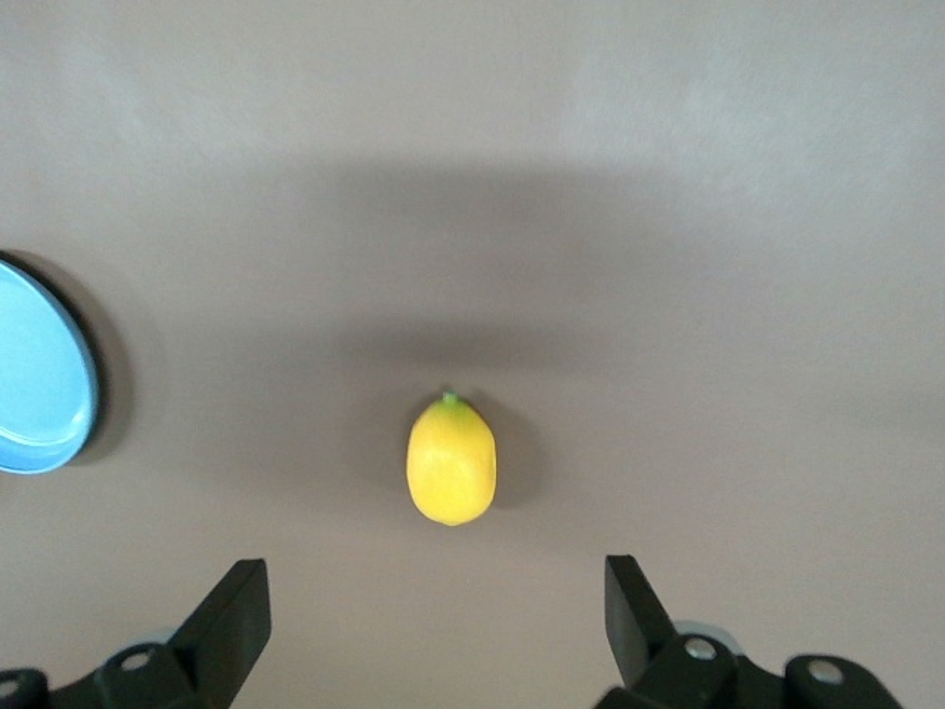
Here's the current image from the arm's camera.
- Width of the lemon please. Measure in cm. Just the number.
= 6.0
- I'm trying to figure out if the lemon or the blue plate is closer to the camera. Which?
= lemon
- How far off is the blue plate @ (47,368) from the lemon @ (451,449)? Measure in cm. Just the number.
= 37.5
